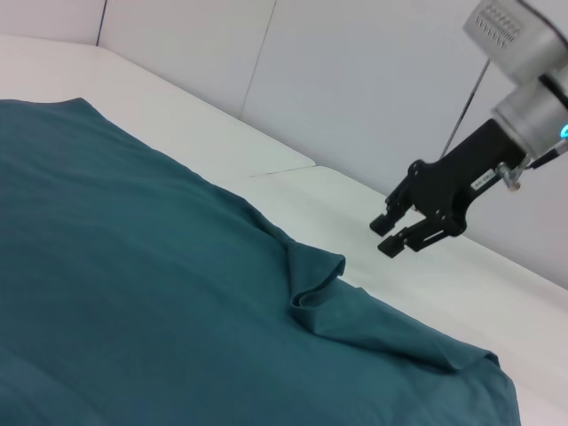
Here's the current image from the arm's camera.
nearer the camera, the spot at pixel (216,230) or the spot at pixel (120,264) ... The spot at pixel (120,264).
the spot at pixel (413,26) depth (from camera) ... 80.7 centimeters.
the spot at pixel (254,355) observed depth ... 38.8 centimeters.
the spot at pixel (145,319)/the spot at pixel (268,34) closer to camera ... The spot at pixel (145,319).
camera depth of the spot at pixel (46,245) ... 42.3 centimeters.
